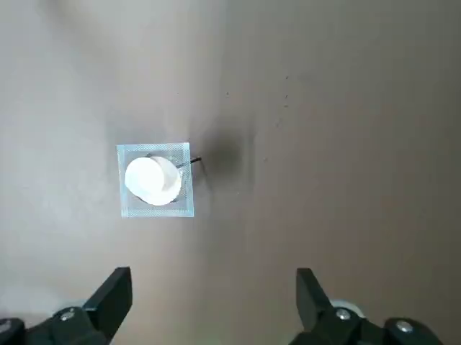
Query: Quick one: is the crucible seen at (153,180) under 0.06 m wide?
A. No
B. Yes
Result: A
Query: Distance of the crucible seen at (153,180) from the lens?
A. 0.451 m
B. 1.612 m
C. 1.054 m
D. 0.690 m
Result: A
